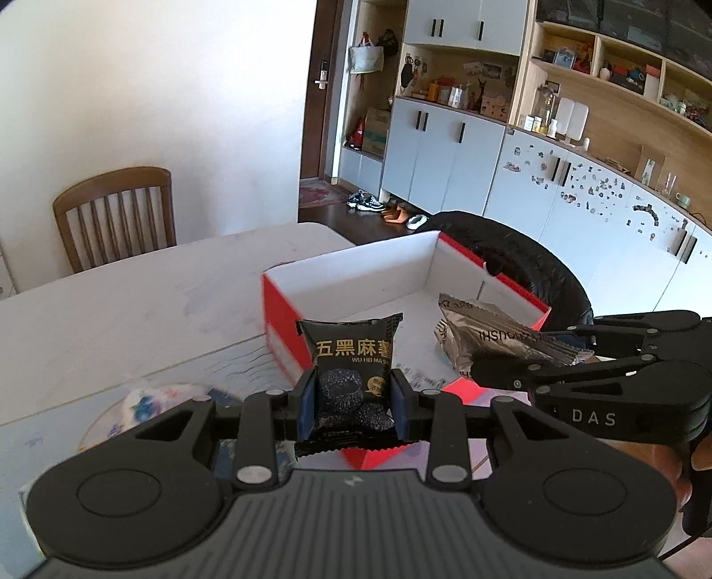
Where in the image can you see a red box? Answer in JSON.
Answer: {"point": [285, 330]}
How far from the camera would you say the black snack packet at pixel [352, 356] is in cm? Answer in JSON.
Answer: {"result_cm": 13.5}
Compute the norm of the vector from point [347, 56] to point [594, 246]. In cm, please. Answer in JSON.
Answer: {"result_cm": 263.6}
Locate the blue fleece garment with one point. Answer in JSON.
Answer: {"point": null}
